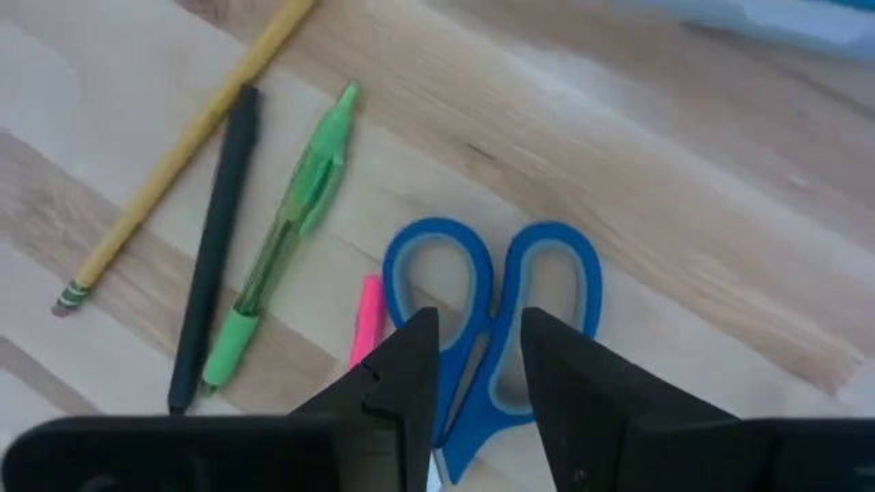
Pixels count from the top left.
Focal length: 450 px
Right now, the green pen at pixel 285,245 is 97mm from the gripper tips.
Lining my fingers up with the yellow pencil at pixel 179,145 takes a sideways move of 117mm to the left.
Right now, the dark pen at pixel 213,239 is 123mm from the gripper tips.
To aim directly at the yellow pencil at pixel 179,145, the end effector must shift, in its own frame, up.
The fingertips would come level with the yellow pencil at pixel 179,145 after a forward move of 88mm.
